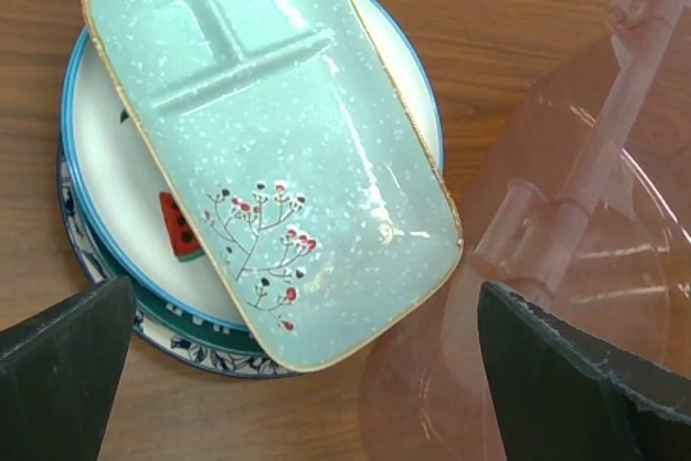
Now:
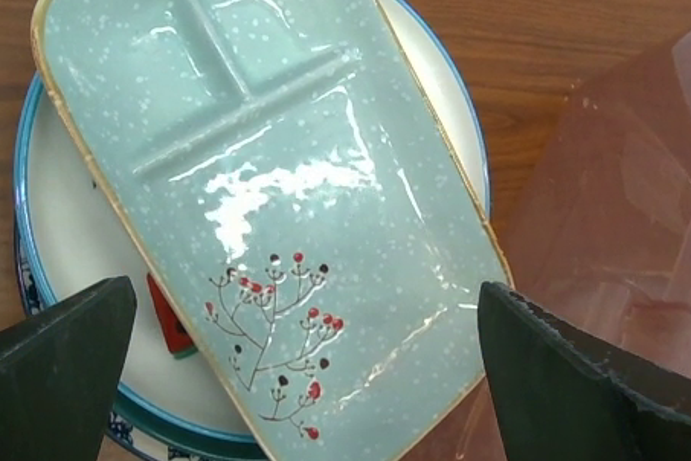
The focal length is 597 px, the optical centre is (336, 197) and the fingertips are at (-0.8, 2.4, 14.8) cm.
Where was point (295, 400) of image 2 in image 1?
[274, 299]
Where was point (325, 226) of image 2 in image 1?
[303, 166]
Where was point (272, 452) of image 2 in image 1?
[254, 328]
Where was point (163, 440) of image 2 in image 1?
[169, 327]
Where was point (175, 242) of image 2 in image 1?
[182, 163]
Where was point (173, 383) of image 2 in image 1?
[177, 279]
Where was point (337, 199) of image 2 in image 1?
[313, 146]
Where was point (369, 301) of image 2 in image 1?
[338, 230]
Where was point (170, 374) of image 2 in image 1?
[175, 272]
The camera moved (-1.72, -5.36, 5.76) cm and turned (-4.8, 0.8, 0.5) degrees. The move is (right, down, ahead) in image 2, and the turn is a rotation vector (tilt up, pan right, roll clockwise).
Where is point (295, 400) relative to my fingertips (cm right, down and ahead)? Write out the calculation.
Same point in image 1: (274, 299)
Lens distortion: small
Without the rotation = (274, 299) rotated by (4.8, -0.8, -0.5) degrees = (267, 249)
Parallax in y = 249 - 400 = -151 px
Pixels from centre = 249 - 197 = 52 px
Depth = (focal length * move down - pixels from centre * move ahead) / parallax = (597 * (-5.36) - 52 * 5.76) / (-151) = (-3199.92 - 299.52) / (-151) = -3499.44 / (-151) = 23.2 cm
Right of the camera = (x - centre x) * depth / focal length = (295 - 336) * 23.2 / 597 = -1.6 cm
Down from the camera = (y - centre y) * depth / focal length = (400 - 197) * 23.2 / 597 = 7.9 cm
From the fingertips = (right, down, depth) - fingertips = (-1.6, 7.9, 23.2) - (-0.8, 2.4, 14.8) = (-0.8, 5.5, 8.4) cm
Would closing now pinch that exact spot? no
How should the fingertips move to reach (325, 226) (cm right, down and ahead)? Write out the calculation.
Same point in image 1: (303, 166)
Lens distortion: small
Without the rotation = (303, 166) rotated by (4.8, -0.8, -0.5) degrees = (294, 116)
Parallax in y = 116 - 226 = -110 px
Pixels from centre = 116 - 197 = -81 px
Depth = (focal length * move down - pixels from centre * move ahead) / parallax = (597 * (-5.36) - (-81) * 5.76) / (-110) = (-3199.92 - (-466.56)) / (-110) = -2733.36 / (-110) = 24.8 cm
Right of the camera = (x - centre x) * depth / focal length = (325 - 336) * 24.8 / 597 = -0.5 cm
Down from the camera = (y - centre y) * depth / focal length = (226 - 197) * 24.8 / 597 = 1.2 cm
From the fingertips = (right, down, depth) - fingertips = (-0.5, 1.2, 24.8) - (-0.8, 2.4, 14.8) = (0.3, -1.2, 10.0) cm
Would closing now pinch that exact spot? no
